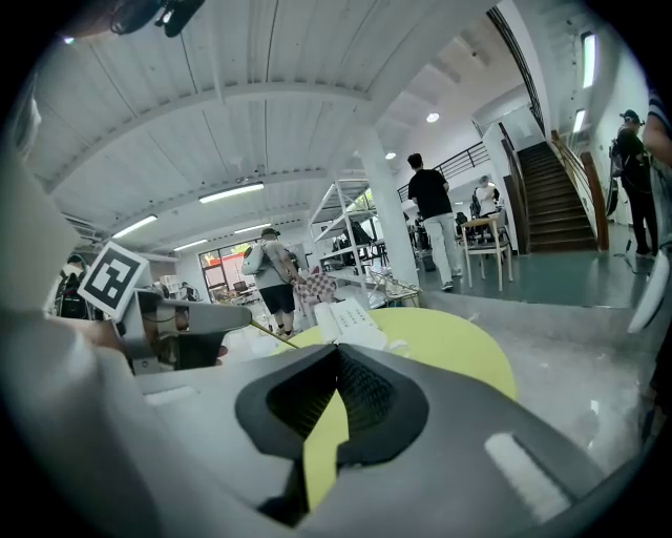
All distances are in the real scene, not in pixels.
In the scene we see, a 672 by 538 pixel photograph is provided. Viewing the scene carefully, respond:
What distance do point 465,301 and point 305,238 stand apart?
14.527ft

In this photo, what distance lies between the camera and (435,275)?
7.302 ft

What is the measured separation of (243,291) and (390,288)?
4.722m

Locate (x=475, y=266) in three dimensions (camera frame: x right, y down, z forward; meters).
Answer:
(2.091, 0.018, 1.970)

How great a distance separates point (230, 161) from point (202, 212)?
6.495 ft

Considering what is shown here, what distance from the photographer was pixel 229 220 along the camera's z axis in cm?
395.4

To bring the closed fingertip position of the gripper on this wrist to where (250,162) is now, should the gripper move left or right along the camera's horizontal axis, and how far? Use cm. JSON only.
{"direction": "left", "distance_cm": 143.2}

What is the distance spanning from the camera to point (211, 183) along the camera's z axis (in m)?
2.236

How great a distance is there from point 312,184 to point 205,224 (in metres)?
3.288

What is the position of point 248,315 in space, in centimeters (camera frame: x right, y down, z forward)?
(-10.4, 5.9, 16.4)

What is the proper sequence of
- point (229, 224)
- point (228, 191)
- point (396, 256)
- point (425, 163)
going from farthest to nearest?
point (425, 163), point (229, 224), point (228, 191), point (396, 256)

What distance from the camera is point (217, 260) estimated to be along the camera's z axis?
427.5cm

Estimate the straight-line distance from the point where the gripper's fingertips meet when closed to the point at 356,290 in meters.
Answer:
3.037

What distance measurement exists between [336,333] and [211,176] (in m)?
3.195

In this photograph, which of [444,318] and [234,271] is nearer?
[444,318]

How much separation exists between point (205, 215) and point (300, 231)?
2726 millimetres

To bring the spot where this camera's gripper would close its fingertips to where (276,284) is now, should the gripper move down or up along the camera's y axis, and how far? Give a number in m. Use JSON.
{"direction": "down", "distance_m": 0.189}

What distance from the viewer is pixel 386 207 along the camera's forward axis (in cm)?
178.0

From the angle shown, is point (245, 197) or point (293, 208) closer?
point (245, 197)

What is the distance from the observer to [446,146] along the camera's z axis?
4003 mm

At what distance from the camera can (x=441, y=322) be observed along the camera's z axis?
0.370 m

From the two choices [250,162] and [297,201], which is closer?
[250,162]

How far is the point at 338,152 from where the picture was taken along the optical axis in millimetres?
2382

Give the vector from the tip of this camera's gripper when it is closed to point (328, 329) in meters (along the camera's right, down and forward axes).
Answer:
(-0.020, 0.122, 0.306)

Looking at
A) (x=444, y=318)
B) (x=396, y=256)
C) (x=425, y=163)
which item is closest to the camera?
(x=444, y=318)

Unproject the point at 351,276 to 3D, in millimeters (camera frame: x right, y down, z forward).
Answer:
(185, 162, 2186)

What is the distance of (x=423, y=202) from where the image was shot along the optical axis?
5.703ft
